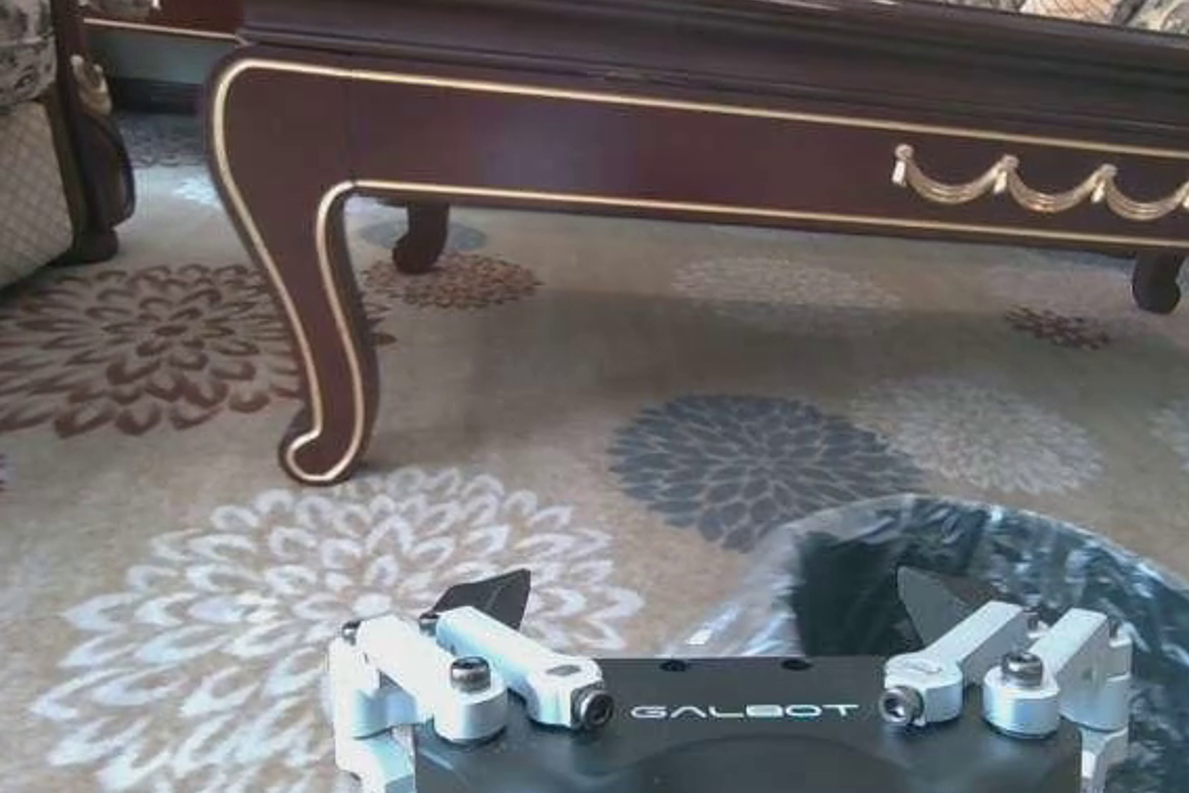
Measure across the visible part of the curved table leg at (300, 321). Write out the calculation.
True size ≈ 40.7 cm
Edges: (270, 60), (319, 484)
Size in the image = √((319 - 270)² + (484 - 60)²) = 427 px
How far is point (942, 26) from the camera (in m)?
0.712
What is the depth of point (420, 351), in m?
1.172
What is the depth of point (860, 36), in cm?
71.5
